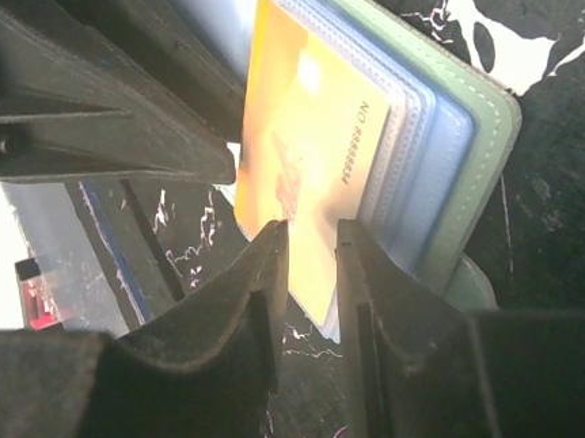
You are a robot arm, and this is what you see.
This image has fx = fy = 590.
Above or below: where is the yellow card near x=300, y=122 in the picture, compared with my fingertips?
above
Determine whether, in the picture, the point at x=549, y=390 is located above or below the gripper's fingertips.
below
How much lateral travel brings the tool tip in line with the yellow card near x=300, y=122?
0.3 centimeters left
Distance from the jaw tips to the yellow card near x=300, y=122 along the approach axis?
2.4 centimeters
